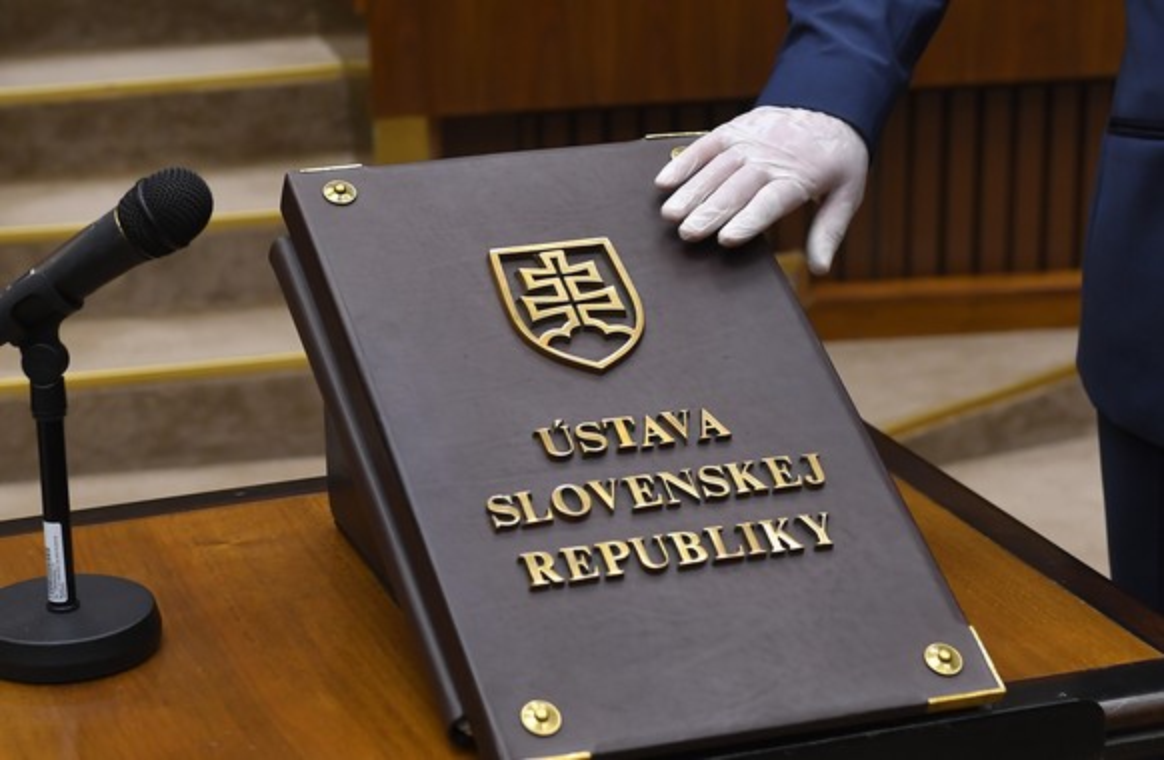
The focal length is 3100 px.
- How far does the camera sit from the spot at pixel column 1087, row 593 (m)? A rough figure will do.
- The distance between the lens and the spot at pixel column 1087, row 593 is 1.95 m.
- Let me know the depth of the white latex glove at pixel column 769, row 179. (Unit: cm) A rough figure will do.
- The white latex glove at pixel column 769, row 179 sits 196 cm from the camera.
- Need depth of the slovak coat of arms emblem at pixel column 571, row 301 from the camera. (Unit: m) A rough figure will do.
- Looking through the camera, the slovak coat of arms emblem at pixel column 571, row 301 is about 1.86 m away.
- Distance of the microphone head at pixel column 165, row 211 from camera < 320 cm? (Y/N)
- Y
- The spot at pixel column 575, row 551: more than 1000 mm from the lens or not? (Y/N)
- Y
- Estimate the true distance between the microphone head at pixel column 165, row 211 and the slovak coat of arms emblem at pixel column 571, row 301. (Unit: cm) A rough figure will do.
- As the crow flies, the microphone head at pixel column 165, row 211 to the slovak coat of arms emblem at pixel column 571, row 301 is 25 cm.
